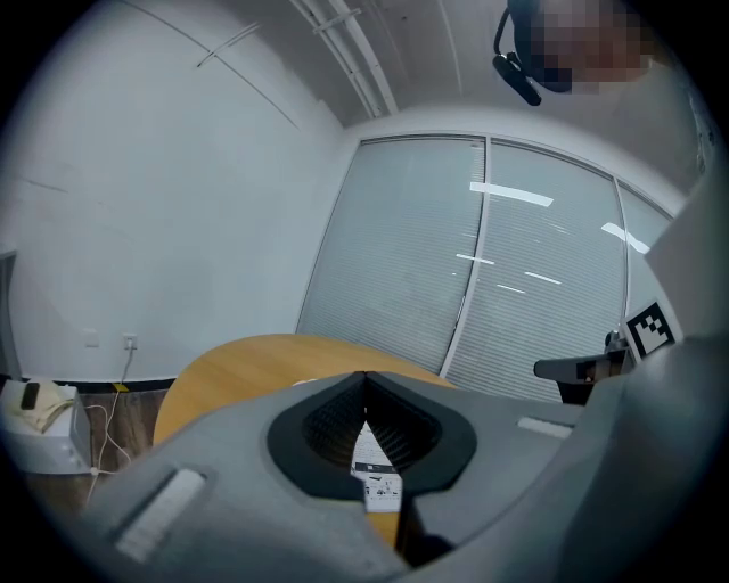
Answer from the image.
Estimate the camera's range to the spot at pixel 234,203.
~88.7 centimeters.
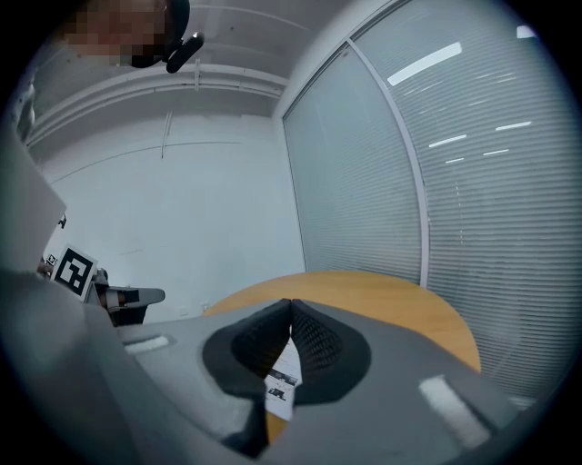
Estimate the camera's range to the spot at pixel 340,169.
~88.3 centimeters.
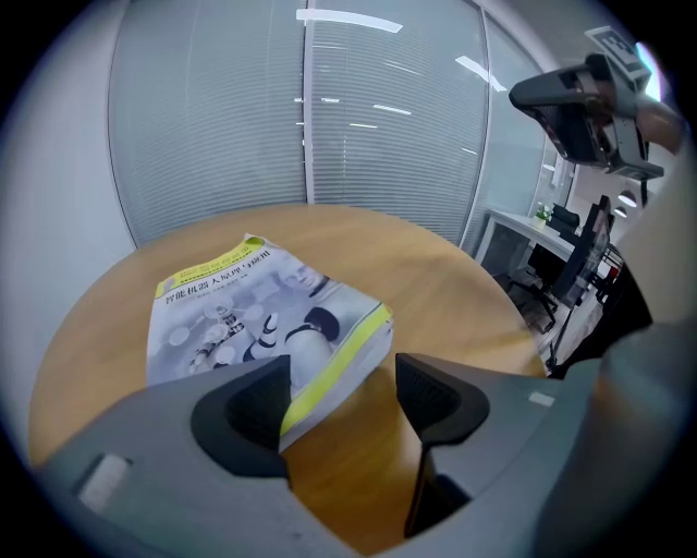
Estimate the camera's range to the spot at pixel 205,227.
~39.8 centimeters.
